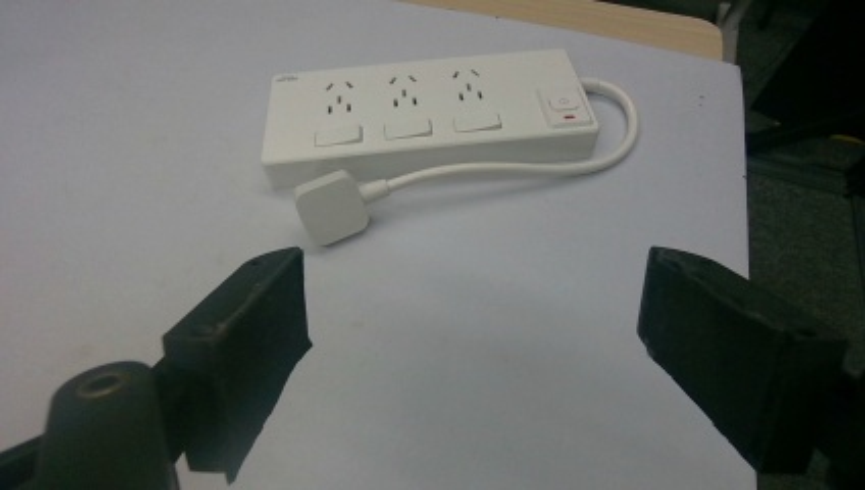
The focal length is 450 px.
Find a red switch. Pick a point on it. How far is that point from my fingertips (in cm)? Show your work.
Where the fingertips would meet: pixel (466, 270), depth ≈ 11.2 cm
Red switch: pixel (566, 107), depth ≈ 28.4 cm
Forward = object depth − fingertip depth = 28.4 − 11.2 = 17.2 cm
Right of the fingertips ≈ 7.7 cm
Down from the fingertips ≈ -9.4 cm
Distance = √(forward² + right² + down²) = √(17.2² + 7.7² + (-9.4)²) = 21.1 cm
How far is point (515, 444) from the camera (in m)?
0.202
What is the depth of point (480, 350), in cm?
22.6
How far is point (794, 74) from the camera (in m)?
1.004
